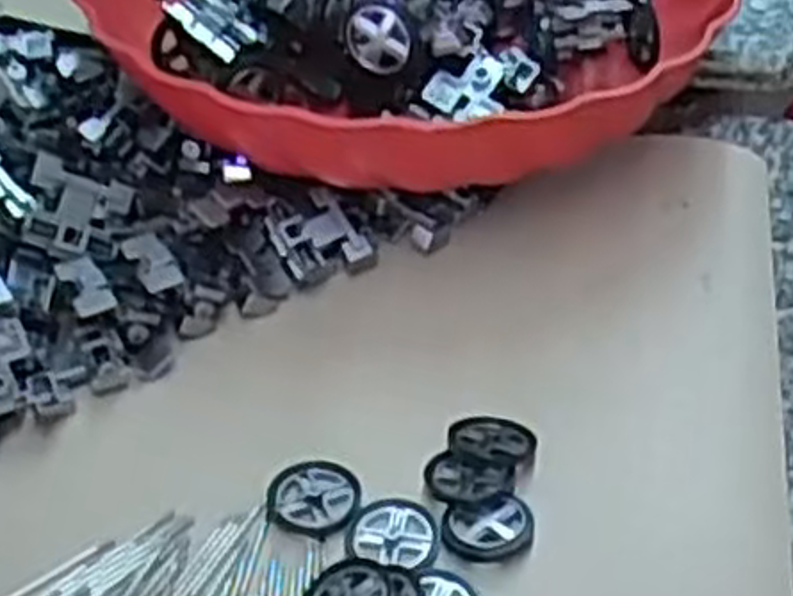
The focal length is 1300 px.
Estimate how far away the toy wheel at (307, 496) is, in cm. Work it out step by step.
Endpoints: (264, 501), (361, 500)
Real span ≈ 3.0 cm
Span in pixels = √((361 - 264)² + (501 - 500)²) = 97 px
Depth = focal length · real span / span in pixels = 1300 · 3.0 / 97 = 40.2 cm
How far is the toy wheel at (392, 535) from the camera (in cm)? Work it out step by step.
Endpoints: (345, 535), (438, 535)
Real span ≈ 2.8 cm
Span in pixels = 438 - 345 = 93 px
Depth = focal length · real span / span in pixels = 1300 · 2.8 / 93 = 39.1 cm
